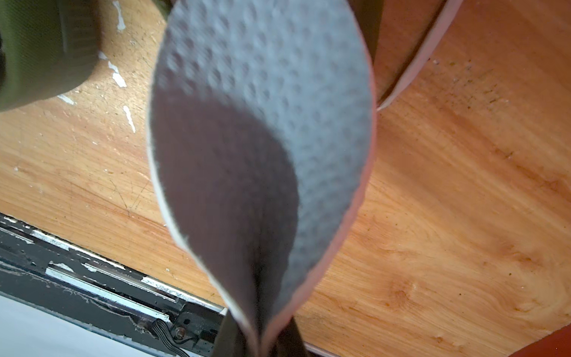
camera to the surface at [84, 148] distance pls roughly 18.0 cm
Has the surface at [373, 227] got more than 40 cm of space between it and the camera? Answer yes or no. no
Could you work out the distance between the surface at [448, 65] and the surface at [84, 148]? roughly 25.9 cm
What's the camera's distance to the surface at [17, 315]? roughly 28.7 cm
